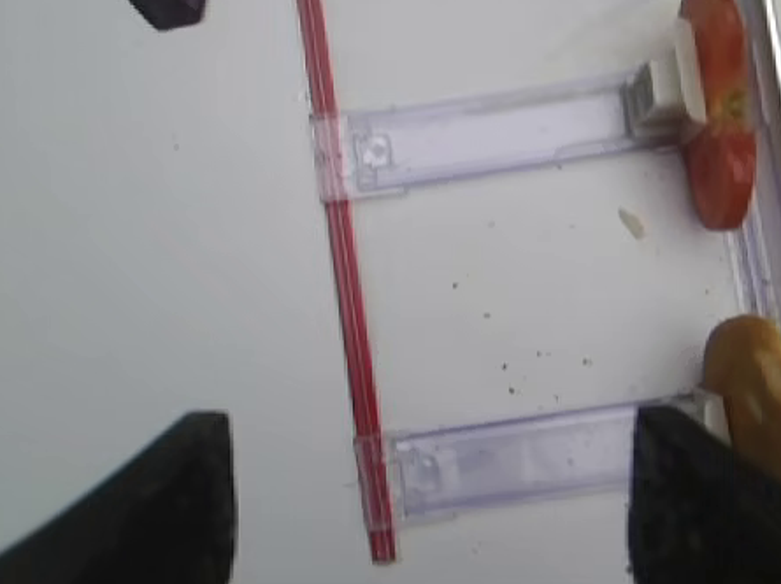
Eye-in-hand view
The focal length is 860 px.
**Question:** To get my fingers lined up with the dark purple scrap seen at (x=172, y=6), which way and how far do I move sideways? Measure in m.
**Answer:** Roughly 0.109 meters left for the dark purple scrap seen at (x=172, y=6).

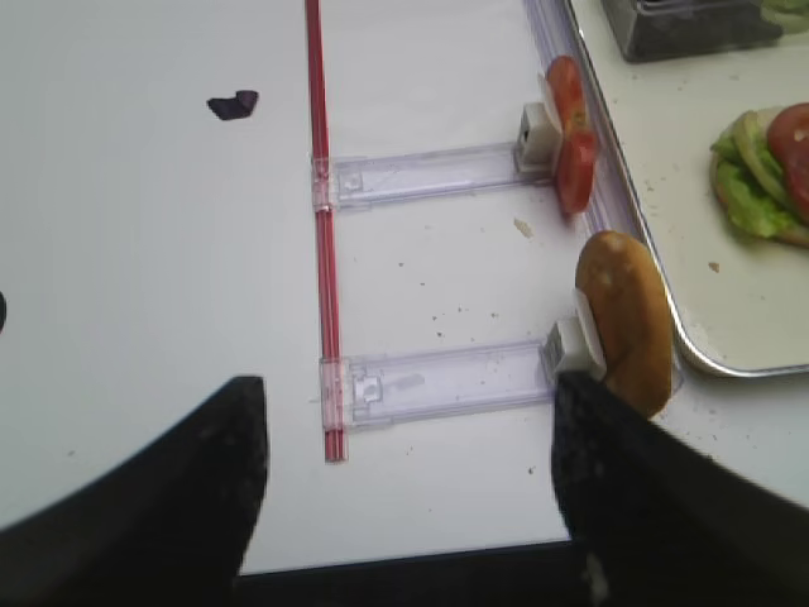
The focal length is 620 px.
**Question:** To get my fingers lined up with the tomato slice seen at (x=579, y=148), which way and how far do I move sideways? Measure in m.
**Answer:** Roughly 0.096 meters right for the tomato slice seen at (x=579, y=148).

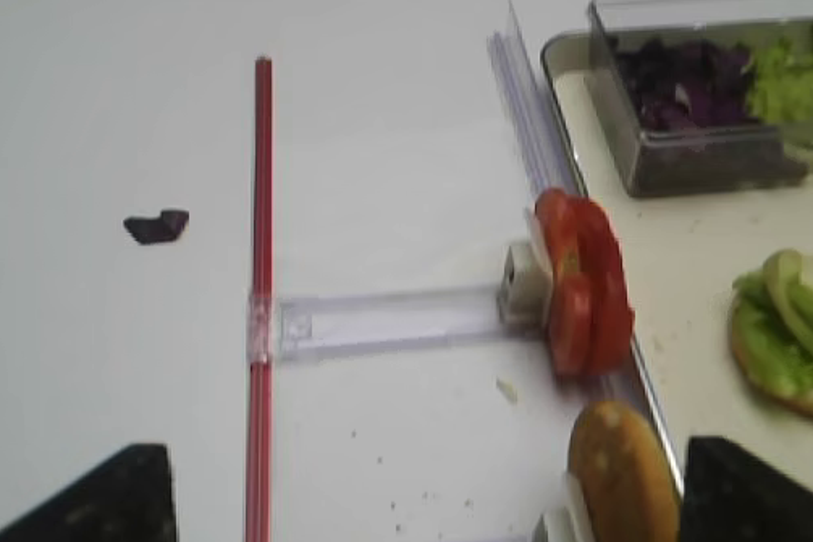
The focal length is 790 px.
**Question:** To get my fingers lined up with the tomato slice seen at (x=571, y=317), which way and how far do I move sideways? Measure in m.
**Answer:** Roughly 0.068 meters right for the tomato slice seen at (x=571, y=317).

